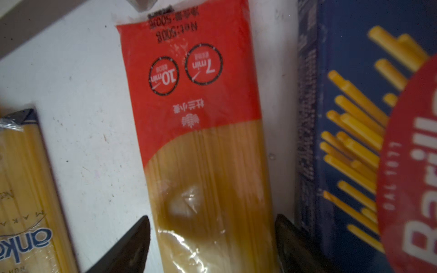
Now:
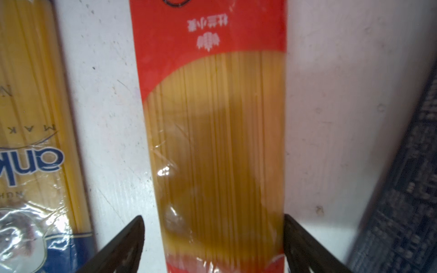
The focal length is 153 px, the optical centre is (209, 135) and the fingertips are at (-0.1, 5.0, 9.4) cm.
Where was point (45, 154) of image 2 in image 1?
[38, 234]
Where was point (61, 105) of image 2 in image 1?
[48, 194]
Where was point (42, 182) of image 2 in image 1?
[38, 256]
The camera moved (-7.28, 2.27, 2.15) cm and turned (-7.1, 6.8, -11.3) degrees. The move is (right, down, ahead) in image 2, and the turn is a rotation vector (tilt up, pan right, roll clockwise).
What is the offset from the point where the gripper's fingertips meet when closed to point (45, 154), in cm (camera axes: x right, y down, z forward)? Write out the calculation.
In image 1: (38, 234)
Lens distortion: small
Without the rotation = (38, 234) rotated by (7.1, -6.8, 11.3) degrees = (-13, 183)
Shift in x = -13 - 45 = -58 px
Pixels from centre = -13 - 209 = -222 px
Depth = (focal length * move right - pixels from centre * move ahead) / shift = (153 * (-7.28) - (-222) * 2.15) / (-58) = (-1113.84 - (-477.3)) / (-58) = -636.54 / (-58) = 11.0 cm
Right of the camera: about -11.8 cm
Down from the camera: about 1.2 cm
From the fingertips = (right, down, depth) - fingertips = (-11.8, 1.2, 11.0) - (-0.1, 5.0, 9.4) = (-11.7, -3.8, 1.6) cm
If I closed now, would that point be between the fingertips? no
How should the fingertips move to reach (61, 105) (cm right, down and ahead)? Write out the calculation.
In image 1: (48, 194)
Lens distortion: small
Without the rotation = (48, 194) rotated by (7.1, -6.8, 11.3) degrees = (2, 142)
Shift in x = 2 - 61 = -59 px
Pixels from centre = 2 - 209 = -207 px
Depth = (focal length * move right - pixels from centre * move ahead) / shift = (153 * (-7.28) - (-207) * 2.15) / (-59) = (-1113.84 - (-445.05)) / (-59) = -668.79 / (-59) = 11.3 cm
Right of the camera = (x - centre x) * depth / focal length = (61 - 209) * 11.3 / 153 = -10.9 cm
Down from the camera = (y - centre y) * depth / focal length = (105 - 135) * 11.3 / 153 = -2.2 cm
From the fingertips = (right, down, depth) - fingertips = (-10.9, -2.2, 11.3) - (-0.1, 5.0, 9.4) = (-10.8, -7.2, 1.9) cm
If I closed now, would that point be between the fingertips? no
